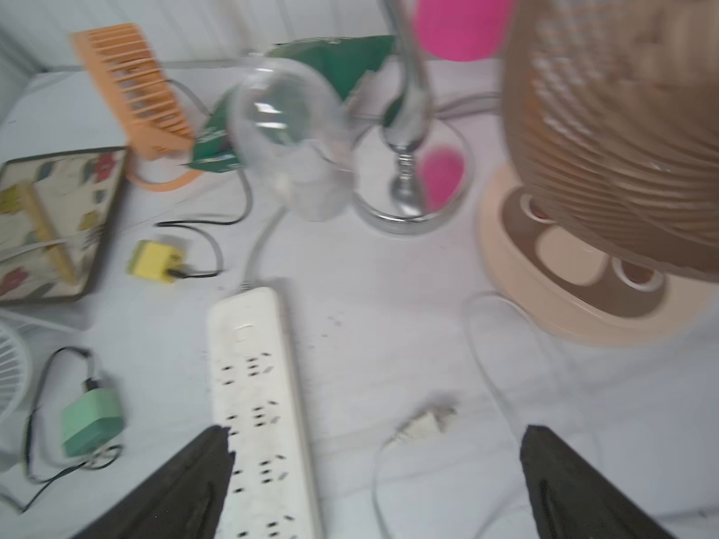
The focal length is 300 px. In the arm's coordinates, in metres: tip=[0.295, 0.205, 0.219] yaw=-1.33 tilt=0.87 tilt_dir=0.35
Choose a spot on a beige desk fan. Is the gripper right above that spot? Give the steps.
Beige desk fan: pixel (659, 163)
Where the gripper would land: (410, 418)
Error right in the image ≈ 0.127 m
Error up in the image ≈ 0.109 m
Image right, in the arm's axes = (cos(yaw), sin(yaw)) = (cos(-1.33), sin(-1.33)) = (0.238, -0.971)
Image up, in the arm's axes = (-sin(yaw), cos(yaw)) = (0.971, 0.238)
Move = error right * image right + error up * image up = 0.127 * (0.238, -0.971) + 0.109 * (0.971, 0.238) = (0.136, -0.097) m
New position = tip + move = (0.295, 0.205) + (0.136, -0.097) = (0.431, 0.108) m
Distance to move = sqrt(0.136^2 + (-0.097)^2) = 0.167 m
Lined up (within 0.02 m)? 0.167 >= 0.02, so no
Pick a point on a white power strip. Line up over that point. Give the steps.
White power strip: pixel (258, 396)
Where the gripper would land: (410, 418)
Error right in the image ≈ -0.141 m
Error up in the image ≈ 0.015 m
Image right, in the arm's axes = (cos(yaw), sin(yaw)) = (cos(-1.33), sin(-1.33)) = (0.238, -0.971)
Image up, in the arm's axes = (-sin(yaw), cos(yaw)) = (0.971, 0.238)
Move = error right * image right + error up * image up = -0.141 * (0.238, -0.971) + 0.015 * (0.971, 0.238) = (-0.019, 0.140) m
New position = tip + move = (0.295, 0.205) + (-0.019, 0.140) = (0.276, 0.345) m
Distance to move = sqrt((-0.019)^2 + 0.140^2) = 0.141 m
Already lined up (within 0.02 m)? 0.141 >= 0.02, so no
